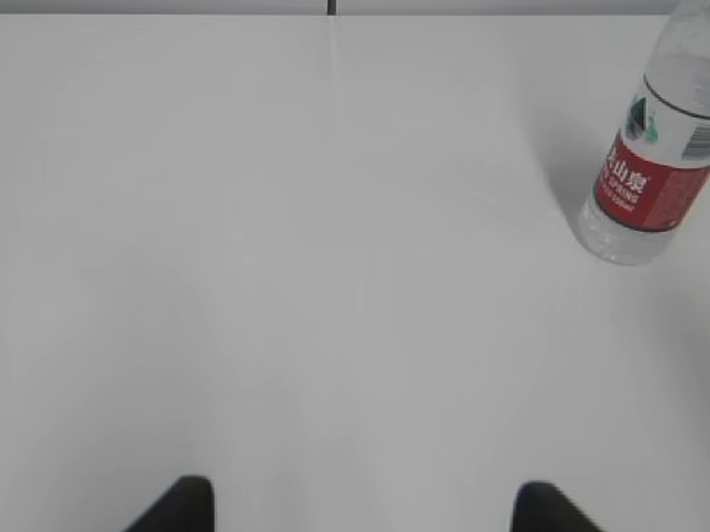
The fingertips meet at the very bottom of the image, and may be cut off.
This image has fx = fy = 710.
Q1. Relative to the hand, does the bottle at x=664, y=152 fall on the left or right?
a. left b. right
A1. b. right

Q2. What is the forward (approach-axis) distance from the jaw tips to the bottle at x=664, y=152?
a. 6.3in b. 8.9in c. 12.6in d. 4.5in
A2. c. 12.6in

